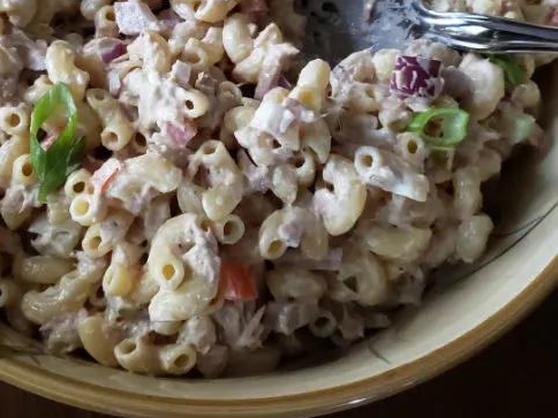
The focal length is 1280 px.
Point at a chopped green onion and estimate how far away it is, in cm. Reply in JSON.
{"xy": [60, 146], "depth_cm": 39.2}
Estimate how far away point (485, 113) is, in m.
0.400
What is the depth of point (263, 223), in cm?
38.7
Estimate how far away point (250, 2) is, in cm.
42.8
